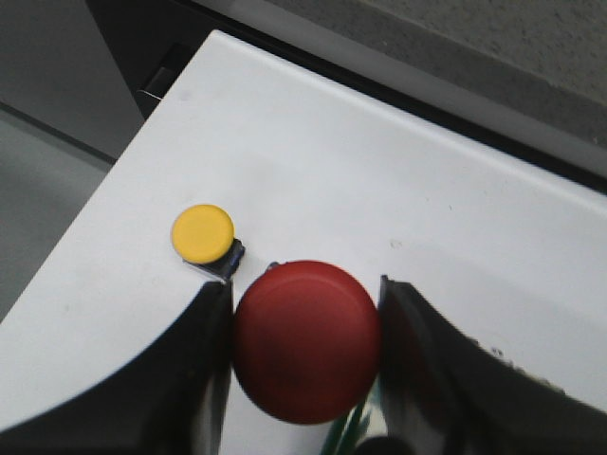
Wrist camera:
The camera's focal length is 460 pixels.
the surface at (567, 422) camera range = 64 mm.
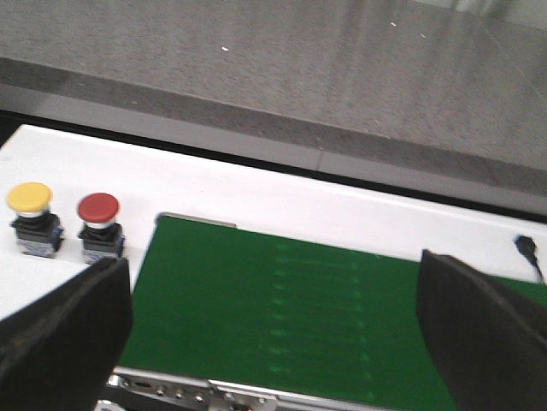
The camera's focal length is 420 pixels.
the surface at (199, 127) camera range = 575 mm.
